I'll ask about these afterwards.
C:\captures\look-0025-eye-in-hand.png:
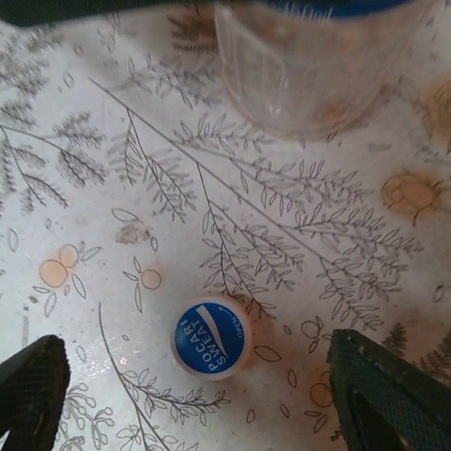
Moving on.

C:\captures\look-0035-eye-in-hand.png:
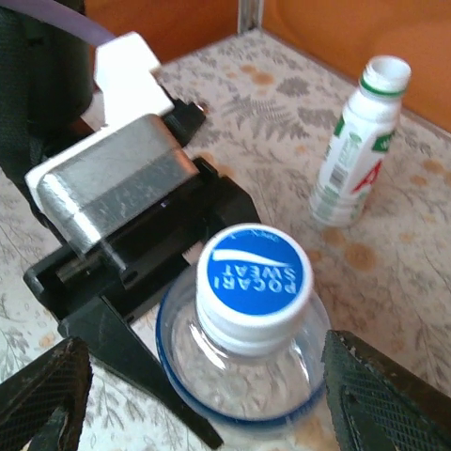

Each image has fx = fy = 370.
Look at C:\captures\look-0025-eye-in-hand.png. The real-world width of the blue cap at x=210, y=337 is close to 26 mm.
